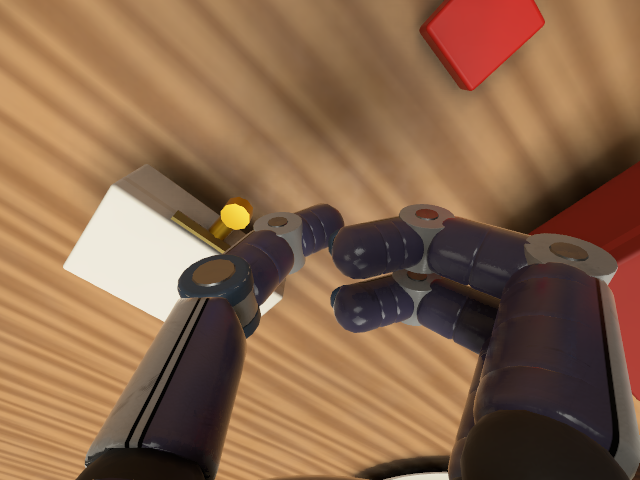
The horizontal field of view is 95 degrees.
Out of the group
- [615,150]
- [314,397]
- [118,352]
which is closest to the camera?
[615,150]

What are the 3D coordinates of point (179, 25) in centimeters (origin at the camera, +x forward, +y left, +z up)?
(14.1, 6.7, 10.3)

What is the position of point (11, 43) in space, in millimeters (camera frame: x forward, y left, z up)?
(145, 152, 97)

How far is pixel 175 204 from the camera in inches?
6.00

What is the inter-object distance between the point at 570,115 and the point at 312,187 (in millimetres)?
148

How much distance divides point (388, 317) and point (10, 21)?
0.715 feet

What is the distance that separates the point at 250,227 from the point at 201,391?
0.149 m

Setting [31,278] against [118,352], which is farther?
[118,352]

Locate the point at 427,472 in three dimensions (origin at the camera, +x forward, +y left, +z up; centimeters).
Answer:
(35.9, -13.1, -28.4)

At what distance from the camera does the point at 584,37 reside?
0.468ft

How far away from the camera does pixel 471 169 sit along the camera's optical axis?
17.7 cm

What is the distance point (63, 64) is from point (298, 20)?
4.78 inches

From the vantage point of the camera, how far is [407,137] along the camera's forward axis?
0.550ft

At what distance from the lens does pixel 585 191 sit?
18.5 cm

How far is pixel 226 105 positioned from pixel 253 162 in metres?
0.033

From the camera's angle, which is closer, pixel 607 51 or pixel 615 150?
pixel 607 51

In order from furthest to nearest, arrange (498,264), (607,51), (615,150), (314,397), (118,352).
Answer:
1. (314,397)
2. (118,352)
3. (615,150)
4. (607,51)
5. (498,264)

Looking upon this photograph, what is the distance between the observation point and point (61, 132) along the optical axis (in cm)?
16.7

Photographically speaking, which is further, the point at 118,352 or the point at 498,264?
the point at 118,352

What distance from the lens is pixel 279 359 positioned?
0.894ft

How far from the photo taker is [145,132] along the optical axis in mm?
167

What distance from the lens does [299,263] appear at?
0.114 meters

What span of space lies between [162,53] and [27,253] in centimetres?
17.8
